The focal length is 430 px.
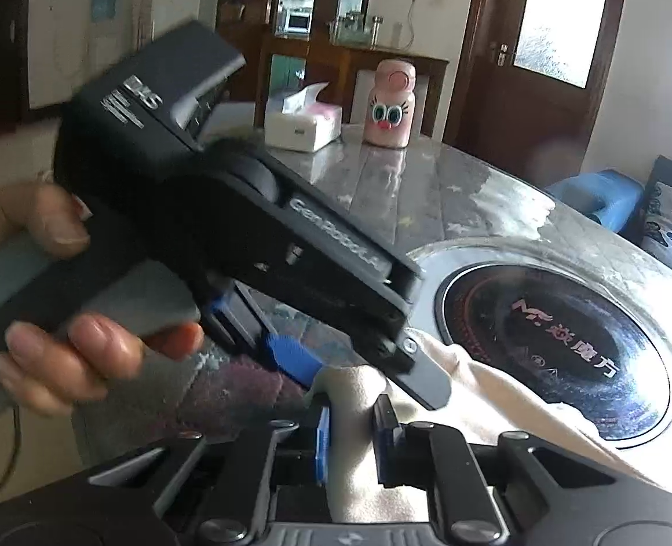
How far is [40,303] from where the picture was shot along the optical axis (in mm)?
132

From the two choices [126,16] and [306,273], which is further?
[126,16]

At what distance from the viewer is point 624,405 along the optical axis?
0.27 meters

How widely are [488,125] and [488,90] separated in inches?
8.74

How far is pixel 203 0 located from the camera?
3.62 meters

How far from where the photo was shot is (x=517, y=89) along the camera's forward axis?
7.116 feet

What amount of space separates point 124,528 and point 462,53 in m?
2.62

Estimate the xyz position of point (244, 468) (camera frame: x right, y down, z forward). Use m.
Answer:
(-0.019, 0.039, 0.079)

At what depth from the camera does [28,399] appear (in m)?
0.12

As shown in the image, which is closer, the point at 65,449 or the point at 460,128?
the point at 65,449

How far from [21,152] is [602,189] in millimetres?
4167

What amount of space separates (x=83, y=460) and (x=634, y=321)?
48.6 cm

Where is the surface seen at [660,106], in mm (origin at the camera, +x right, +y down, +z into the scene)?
(1457, -794, 1433)

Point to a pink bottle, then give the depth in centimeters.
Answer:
(390, 105), 68.8 centimeters

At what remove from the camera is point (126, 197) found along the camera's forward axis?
0.481 feet

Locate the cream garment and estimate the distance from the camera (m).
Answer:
[512,398], 0.232 m

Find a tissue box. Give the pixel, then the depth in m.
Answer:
(300, 123), 0.622 m

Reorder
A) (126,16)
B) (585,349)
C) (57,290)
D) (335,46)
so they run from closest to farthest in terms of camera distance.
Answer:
(57,290)
(585,349)
(335,46)
(126,16)

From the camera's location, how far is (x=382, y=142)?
72.0 cm

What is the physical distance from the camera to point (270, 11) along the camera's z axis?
3.74 metres
